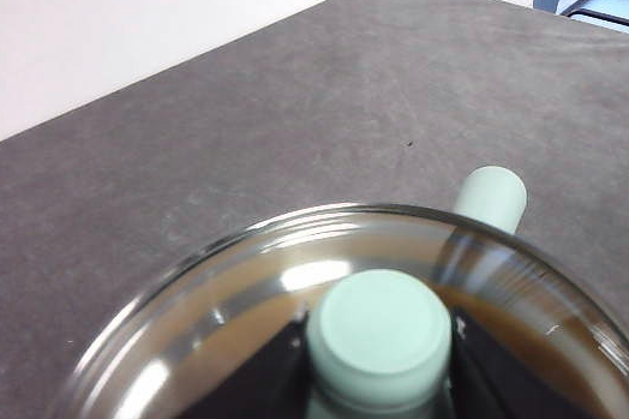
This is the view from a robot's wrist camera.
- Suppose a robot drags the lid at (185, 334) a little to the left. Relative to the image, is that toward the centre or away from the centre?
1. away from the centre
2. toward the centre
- 1.
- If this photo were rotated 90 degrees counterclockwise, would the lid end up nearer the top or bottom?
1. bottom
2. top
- 1.
